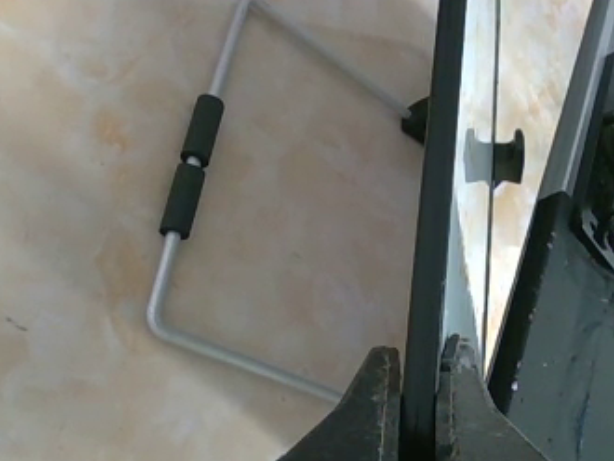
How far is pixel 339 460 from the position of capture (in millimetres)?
91

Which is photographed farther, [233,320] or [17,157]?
[233,320]

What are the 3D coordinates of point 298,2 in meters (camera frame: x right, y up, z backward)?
(-0.003, 0.102, -0.337)

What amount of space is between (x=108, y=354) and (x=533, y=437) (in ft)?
0.751

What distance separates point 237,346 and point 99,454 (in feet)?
0.200

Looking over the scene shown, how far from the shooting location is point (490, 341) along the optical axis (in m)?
0.371

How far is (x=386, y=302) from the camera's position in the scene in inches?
12.64

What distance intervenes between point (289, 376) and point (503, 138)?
22.5 cm

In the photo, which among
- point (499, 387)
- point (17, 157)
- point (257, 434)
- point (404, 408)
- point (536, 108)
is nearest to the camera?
point (404, 408)

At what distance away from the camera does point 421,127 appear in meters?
0.363

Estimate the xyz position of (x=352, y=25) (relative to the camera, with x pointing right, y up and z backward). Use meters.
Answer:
(0.023, 0.099, -0.358)

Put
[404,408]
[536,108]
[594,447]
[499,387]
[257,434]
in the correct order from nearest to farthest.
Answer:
1. [404,408]
2. [257,434]
3. [499,387]
4. [594,447]
5. [536,108]

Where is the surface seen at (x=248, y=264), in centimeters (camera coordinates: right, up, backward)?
(-2.1, -1.3, -27.9)

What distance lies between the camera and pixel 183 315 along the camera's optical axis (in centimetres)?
25.6

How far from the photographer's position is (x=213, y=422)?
0.251m

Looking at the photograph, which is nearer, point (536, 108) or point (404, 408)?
point (404, 408)

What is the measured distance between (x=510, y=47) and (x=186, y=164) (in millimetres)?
275

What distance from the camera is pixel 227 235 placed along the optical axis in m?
0.277

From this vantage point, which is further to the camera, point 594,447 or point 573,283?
point 573,283

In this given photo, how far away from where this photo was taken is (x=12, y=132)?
236 millimetres

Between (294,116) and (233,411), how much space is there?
0.128 meters

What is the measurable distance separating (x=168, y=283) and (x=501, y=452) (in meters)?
0.180

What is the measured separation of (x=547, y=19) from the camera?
0.509 meters
